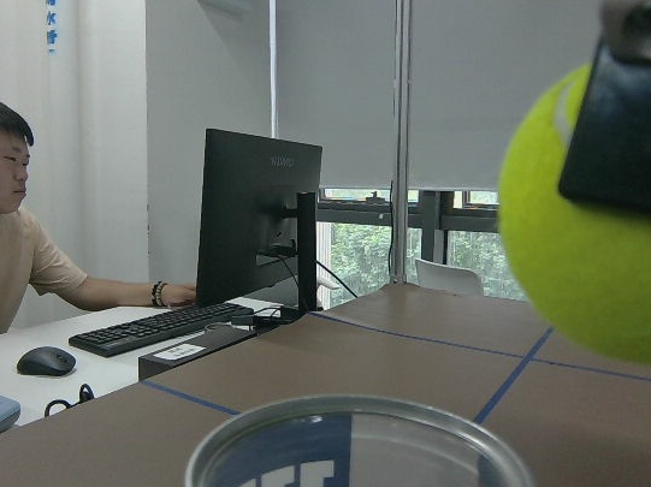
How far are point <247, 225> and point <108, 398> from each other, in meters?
approximately 0.493 meters

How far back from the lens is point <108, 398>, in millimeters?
approximately 664 millimeters

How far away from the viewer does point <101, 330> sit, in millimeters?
approximately 1231 millimeters

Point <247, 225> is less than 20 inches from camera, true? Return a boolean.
false

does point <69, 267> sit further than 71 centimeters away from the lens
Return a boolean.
true

